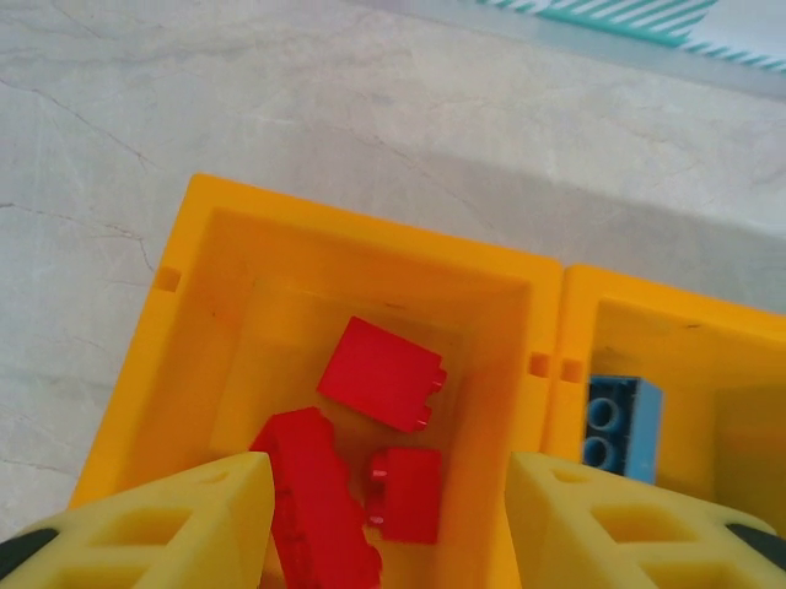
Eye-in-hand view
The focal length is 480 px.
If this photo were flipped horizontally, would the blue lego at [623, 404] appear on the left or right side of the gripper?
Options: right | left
left
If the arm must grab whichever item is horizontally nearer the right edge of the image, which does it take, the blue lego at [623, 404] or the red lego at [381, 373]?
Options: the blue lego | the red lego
the blue lego
